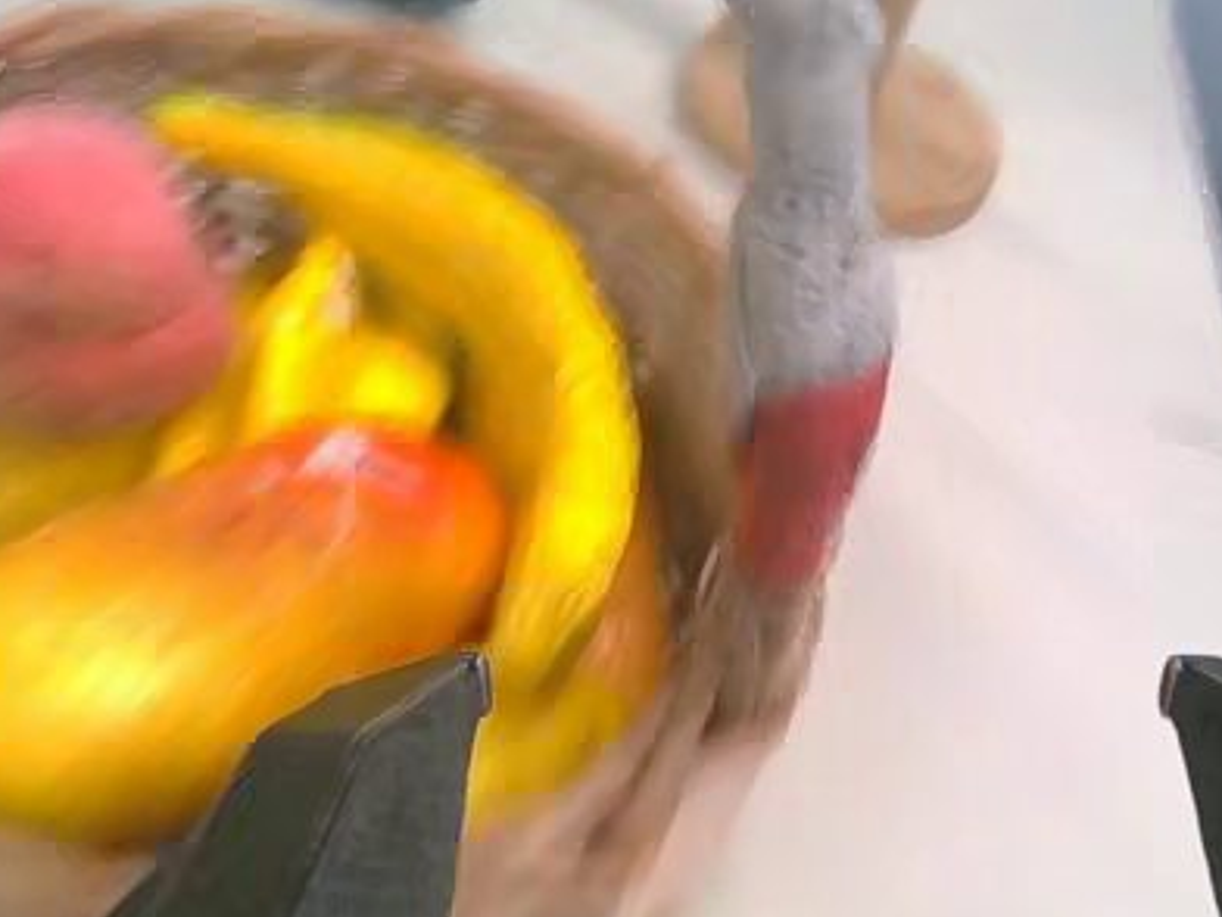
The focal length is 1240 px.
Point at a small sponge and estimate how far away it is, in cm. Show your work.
Pixel: (57, 297)
Edges: (13, 109), (93, 430)
Size in pixels = sqrt((93 - 13)^2 + (430 - 109)^2) = 331 px
True size ≈ 5.3 cm
Distance from the camera = focal length * true size / size in pixels = 1240 * 5.3 / 331 = 19.9 cm
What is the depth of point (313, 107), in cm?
27.0
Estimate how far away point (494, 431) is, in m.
0.235
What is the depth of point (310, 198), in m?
0.246
